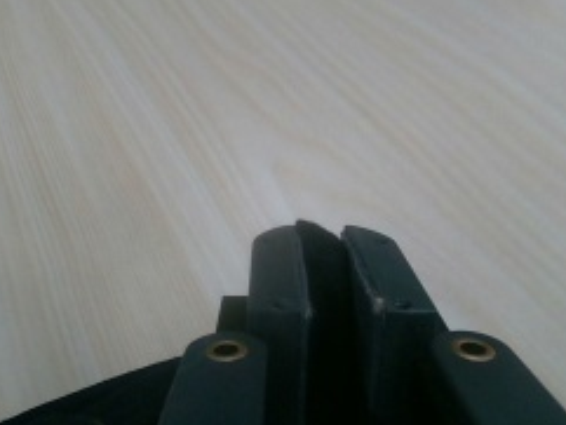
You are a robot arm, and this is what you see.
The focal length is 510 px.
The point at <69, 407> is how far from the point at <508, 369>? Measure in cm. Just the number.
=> 5.8
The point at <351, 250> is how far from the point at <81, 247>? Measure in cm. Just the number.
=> 13.8
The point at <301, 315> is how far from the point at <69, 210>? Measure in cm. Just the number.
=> 16.1
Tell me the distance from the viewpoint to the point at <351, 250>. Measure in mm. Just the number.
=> 94
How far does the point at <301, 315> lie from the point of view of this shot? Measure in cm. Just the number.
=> 7.6
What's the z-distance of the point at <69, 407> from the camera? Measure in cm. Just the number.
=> 6.5
